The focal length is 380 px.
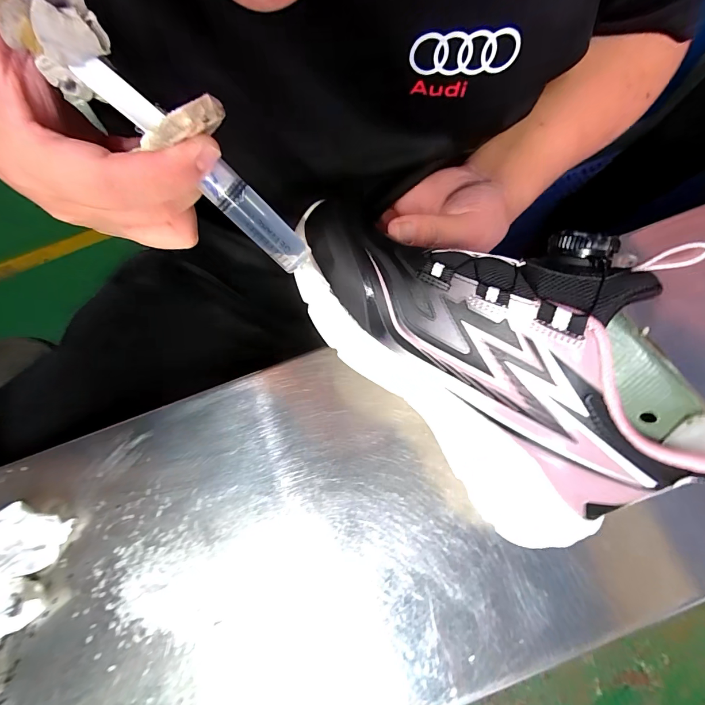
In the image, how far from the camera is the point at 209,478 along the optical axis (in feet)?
0.876

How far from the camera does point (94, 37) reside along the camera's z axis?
0.123 meters

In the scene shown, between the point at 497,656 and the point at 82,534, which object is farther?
the point at 82,534

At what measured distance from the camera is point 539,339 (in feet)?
0.558

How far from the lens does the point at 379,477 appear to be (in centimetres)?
26.2

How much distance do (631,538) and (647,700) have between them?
0.100 m

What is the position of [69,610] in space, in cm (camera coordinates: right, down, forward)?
(-18.4, 16.8, 24.5)

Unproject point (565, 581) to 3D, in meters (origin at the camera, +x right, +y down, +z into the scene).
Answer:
(0.131, 0.140, 0.236)

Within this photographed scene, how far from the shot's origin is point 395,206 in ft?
0.926

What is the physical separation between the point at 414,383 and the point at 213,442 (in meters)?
0.159

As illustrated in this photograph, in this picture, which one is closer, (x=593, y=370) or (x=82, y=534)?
(x=593, y=370)

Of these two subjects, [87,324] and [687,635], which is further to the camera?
[87,324]

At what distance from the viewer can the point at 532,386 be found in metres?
0.177

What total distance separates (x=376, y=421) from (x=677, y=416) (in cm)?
16.8

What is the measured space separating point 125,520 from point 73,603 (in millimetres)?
55

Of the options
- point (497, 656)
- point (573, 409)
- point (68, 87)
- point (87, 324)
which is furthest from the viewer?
point (87, 324)

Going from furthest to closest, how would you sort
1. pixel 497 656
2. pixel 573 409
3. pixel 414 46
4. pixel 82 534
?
1. pixel 82 534
2. pixel 497 656
3. pixel 414 46
4. pixel 573 409

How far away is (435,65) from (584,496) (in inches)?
9.28

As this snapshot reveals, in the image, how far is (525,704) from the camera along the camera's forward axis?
0.243 metres

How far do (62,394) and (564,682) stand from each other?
17.66 inches

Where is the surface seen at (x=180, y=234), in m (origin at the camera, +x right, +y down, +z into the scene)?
(-0.087, -0.060, 0.189)

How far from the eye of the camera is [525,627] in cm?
23.2

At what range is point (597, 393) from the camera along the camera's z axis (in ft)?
0.552
